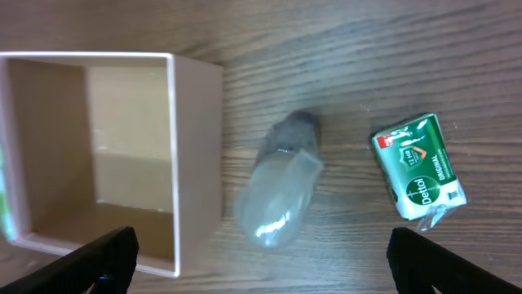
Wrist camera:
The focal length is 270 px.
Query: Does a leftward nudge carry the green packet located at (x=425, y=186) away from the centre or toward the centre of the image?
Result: Toward the centre
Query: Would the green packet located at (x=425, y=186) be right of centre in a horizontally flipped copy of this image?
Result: No
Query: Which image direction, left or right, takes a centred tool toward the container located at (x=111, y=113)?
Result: Left
